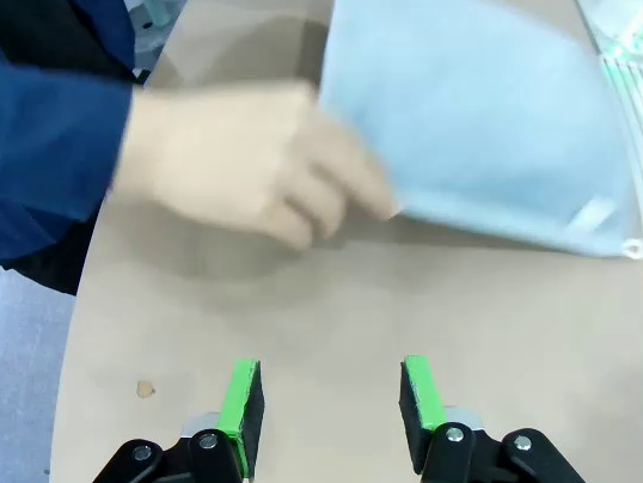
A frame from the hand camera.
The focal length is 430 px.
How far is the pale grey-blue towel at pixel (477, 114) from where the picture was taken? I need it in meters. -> About 0.351 meters.
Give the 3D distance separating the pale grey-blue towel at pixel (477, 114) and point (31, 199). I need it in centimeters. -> About 35.0 centimeters.
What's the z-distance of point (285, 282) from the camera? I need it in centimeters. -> About 39.0 centimeters.
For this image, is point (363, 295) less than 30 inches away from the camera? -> Yes.
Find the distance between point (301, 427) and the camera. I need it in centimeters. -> About 34.0 centimeters.
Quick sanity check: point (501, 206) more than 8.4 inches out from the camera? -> Yes.
